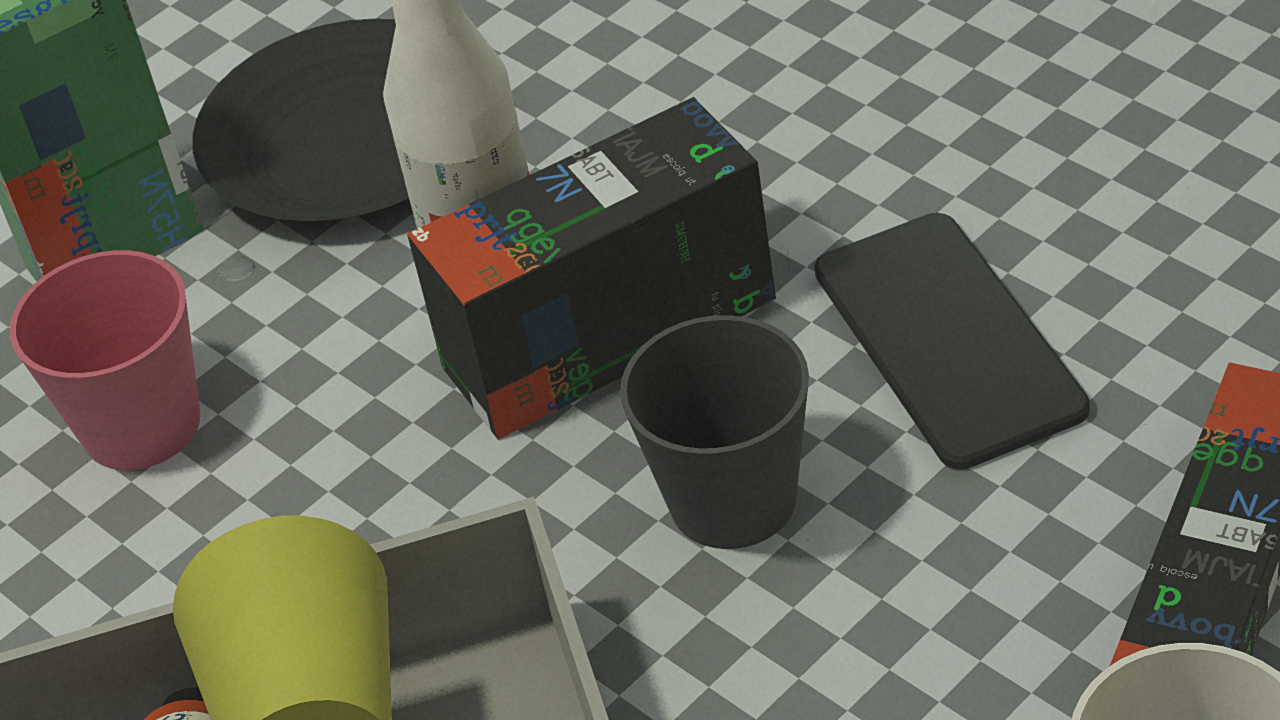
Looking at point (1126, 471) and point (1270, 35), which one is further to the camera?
point (1270, 35)

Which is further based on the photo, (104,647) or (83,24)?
(83,24)

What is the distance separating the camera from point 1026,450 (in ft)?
4.113

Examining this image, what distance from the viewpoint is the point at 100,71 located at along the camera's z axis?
1341 mm

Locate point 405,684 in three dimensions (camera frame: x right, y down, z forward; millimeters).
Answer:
(-105, 145, 1201)

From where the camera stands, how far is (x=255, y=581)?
3.579ft

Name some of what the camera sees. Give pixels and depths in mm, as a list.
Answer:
- cup (105, 333): 1337 mm
- plate (305, 126): 1480 mm

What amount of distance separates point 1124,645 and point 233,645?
36.7cm

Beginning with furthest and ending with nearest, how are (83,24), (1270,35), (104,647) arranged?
(1270,35) > (83,24) > (104,647)

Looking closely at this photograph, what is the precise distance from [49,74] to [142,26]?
0.823 feet

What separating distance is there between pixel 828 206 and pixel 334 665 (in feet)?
1.440

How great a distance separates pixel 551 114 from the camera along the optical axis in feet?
4.811

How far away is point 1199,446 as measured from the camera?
1192 mm

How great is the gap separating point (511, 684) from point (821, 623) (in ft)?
0.460

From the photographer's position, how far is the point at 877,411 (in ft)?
4.209

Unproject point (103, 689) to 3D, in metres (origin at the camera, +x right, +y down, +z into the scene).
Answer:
(-0.234, 0.144, 1.174)

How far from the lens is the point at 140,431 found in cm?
129.6

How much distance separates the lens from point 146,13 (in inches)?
62.12
